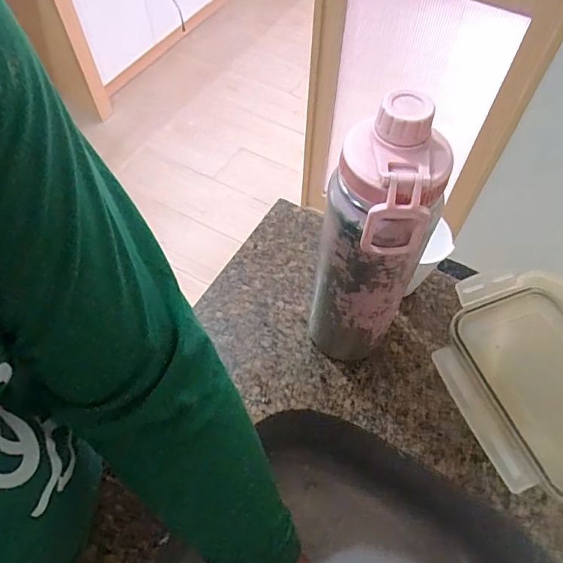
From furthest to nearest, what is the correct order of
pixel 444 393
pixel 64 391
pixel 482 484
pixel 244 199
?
1. pixel 244 199
2. pixel 444 393
3. pixel 482 484
4. pixel 64 391

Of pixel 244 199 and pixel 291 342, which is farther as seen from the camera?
pixel 244 199

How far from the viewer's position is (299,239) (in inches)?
21.73

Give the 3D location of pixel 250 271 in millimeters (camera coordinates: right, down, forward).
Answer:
(-34, -11, 528)

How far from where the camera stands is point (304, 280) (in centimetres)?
52.5

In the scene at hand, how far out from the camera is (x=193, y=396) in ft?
1.02

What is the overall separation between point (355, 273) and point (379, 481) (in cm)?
34.0

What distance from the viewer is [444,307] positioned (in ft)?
1.66

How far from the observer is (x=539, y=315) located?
433 mm

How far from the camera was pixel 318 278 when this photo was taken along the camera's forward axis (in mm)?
524

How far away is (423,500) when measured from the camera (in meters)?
0.55

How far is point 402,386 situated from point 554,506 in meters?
0.16

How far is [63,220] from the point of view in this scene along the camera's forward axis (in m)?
0.22

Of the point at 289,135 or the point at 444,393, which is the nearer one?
the point at 444,393

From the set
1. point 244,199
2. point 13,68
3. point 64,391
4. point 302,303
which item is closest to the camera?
point 13,68

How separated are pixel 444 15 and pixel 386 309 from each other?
1244 millimetres

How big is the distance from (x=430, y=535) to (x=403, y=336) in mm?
250

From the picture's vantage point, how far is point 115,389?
0.936ft

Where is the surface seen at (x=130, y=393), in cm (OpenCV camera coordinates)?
(-9.3, 6.9, 29.0)

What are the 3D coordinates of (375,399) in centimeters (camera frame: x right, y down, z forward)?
(9.2, 11.4, 45.4)

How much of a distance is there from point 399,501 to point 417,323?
0.737 feet

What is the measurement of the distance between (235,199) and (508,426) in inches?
61.54
